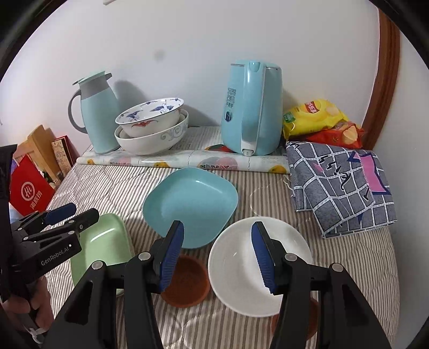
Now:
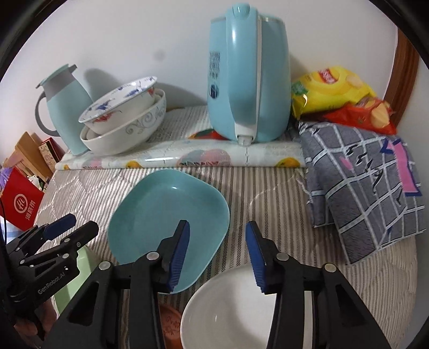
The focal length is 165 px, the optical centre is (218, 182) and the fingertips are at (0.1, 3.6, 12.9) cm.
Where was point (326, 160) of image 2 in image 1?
[303, 164]
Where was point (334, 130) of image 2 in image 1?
[310, 145]
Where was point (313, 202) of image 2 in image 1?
[295, 195]
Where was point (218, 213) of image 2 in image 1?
[230, 197]
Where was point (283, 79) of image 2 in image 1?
[277, 111]
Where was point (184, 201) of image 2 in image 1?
[205, 190]
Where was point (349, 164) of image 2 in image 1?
[321, 168]
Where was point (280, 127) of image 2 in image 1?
[273, 145]
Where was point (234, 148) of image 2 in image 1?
[240, 157]
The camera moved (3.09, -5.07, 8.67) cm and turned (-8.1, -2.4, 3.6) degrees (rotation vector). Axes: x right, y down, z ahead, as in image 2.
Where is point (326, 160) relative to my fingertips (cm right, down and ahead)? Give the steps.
Match in image 1: (303, 164)
Lens distortion: large, but it mostly cancels out here
Without the rotation = (303, 164) rotated by (8.1, 2.4, -3.6) degrees = (312, 133)
Shift in y = 133 - 160 = -27 px
Pixels from centre = 133 - 182 = -49 px
Depth = (focal length * move down - pixels from centre * move ahead) / shift = (165 * (-5.07) - (-49) * 8.67) / (-27) = (-836.55 - (-424.83)) / (-27) = -411.72 / (-27) = 15.2 cm
Right of the camera ≈ 11.8 cm
Down from the camera ≈ -2.5 cm
Offset = (right, down, depth) - fingertips = (11.8, -2.5, 15.2) - (0.1, 3.6, 12.9) = (11.7, -6.1, 2.3) cm
Would the fingertips close on that exact spot? no
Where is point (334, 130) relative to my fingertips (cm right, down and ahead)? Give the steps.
Match in image 1: (310, 145)
Lens distortion: too large to triangulate
Depth ≈ 17.3 cm
Right of the camera ≈ 15.6 cm
Down from the camera ≈ -7.1 cm
Offset = (right, down, depth) - fingertips = (15.6, -7.1, 17.3) - (0.1, 3.6, 12.9) = (15.5, -10.7, 4.4) cm
Would the fingertips close on that exact spot? no
